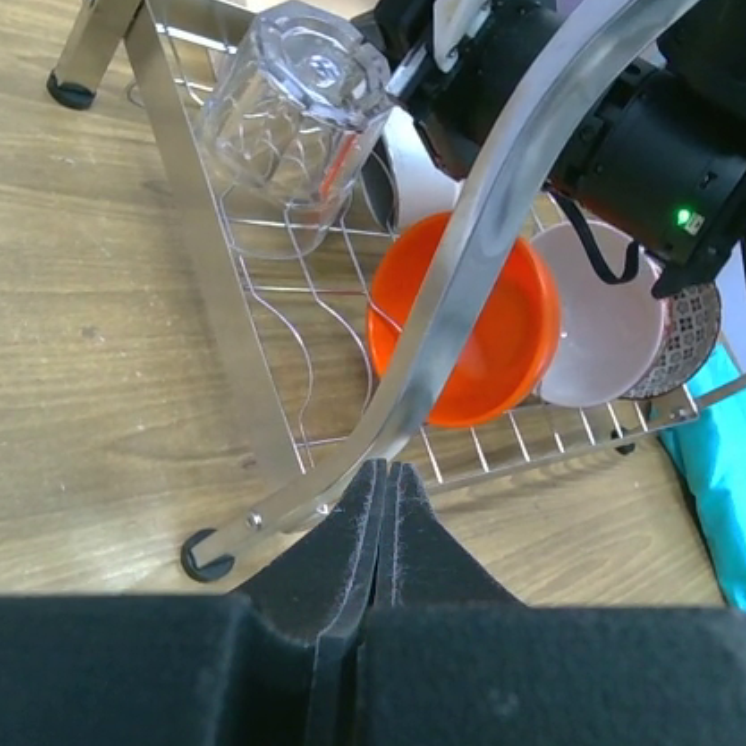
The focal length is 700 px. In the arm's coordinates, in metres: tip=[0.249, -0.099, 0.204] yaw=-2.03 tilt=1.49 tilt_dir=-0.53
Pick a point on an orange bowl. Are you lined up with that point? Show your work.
Orange bowl: pixel (508, 353)
Spot straight below the gripper: (103, 650)
Gap right in the image ≈ 0.134 m
Gap up in the image ≈ 0.146 m
Image right, in the arm's axes = (cos(yaw), sin(yaw)) = (cos(-2.03), sin(-2.03)) = (-0.443, -0.896)
Image up, in the arm's axes = (-sin(yaw), cos(yaw)) = (0.896, -0.443)
Move = gap right * image right + gap up * image up = 0.134 * (-0.443, -0.896) + 0.146 * (0.896, -0.443) = (0.071, -0.185) m
Target = tip + move = (0.249, -0.099) + (0.071, -0.185) = (0.320, -0.284) m
Distance to move = sqrt(0.071^2 + (-0.185)^2) = 0.198 m
Lined up (within 0.02 m)? 0.198 >= 0.02, so no
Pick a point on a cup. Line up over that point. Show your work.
Cup: pixel (294, 117)
Spot straight below the gripper: (103, 650)
Gap right in the image ≈ -0.002 m
Gap up in the image ≈ 0.213 m
Image right, in the arm's axes = (cos(yaw), sin(yaw)) = (cos(-2.03), sin(-2.03)) = (-0.443, -0.896)
Image up, in the arm's axes = (-sin(yaw), cos(yaw)) = (0.896, -0.443)
Move = gap right * image right + gap up * image up = -0.002 * (-0.443, -0.896) + 0.213 * (0.896, -0.443) = (0.192, -0.093) m
Target = tip + move = (0.249, -0.099) + (0.192, -0.093) = (0.441, -0.192) m
Distance to move = sqrt(0.192^2 + (-0.093)^2) = 0.213 m
Lined up already (within 0.02 m)? 0.213 >= 0.02, so no
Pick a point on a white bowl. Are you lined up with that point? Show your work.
White bowl: pixel (612, 346)
Spot straight below the gripper: (103, 650)
Gap right in the image ≈ 0.231 m
Gap up in the image ≈ 0.196 m
Image right, in the arm's axes = (cos(yaw), sin(yaw)) = (cos(-2.03), sin(-2.03)) = (-0.443, -0.896)
Image up, in the arm's axes = (-sin(yaw), cos(yaw)) = (0.896, -0.443)
Move = gap right * image right + gap up * image up = 0.231 * (-0.443, -0.896) + 0.196 * (0.896, -0.443) = (0.073, -0.294) m
Target = tip + move = (0.249, -0.099) + (0.073, -0.294) = (0.322, -0.393) m
Distance to move = sqrt(0.073^2 + (-0.294)^2) = 0.303 m
Lined up (within 0.02 m)? 0.303 >= 0.02, so no
